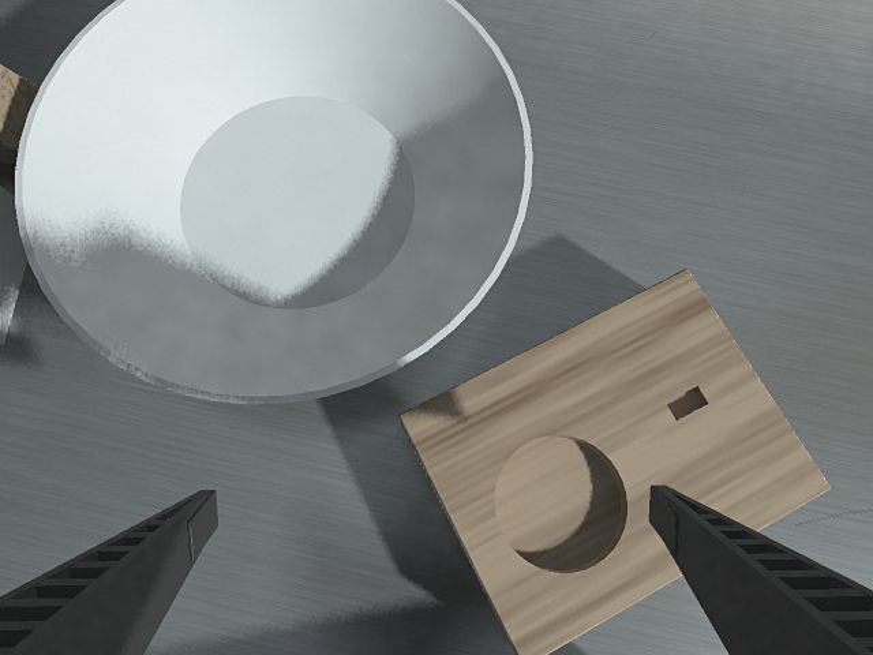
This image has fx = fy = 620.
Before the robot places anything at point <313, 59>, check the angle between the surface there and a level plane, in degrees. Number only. 41
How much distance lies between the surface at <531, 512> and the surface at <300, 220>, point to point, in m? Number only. 0.116
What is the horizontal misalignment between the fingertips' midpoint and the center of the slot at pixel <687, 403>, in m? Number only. 0.075
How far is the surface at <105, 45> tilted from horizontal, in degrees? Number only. 46
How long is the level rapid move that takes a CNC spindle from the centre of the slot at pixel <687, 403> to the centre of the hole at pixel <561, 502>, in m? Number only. 0.045
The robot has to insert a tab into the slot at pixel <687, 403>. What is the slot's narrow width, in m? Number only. 0.006
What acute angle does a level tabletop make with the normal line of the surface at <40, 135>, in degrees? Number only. 43
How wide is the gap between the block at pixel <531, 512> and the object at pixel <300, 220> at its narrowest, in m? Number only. 0.015
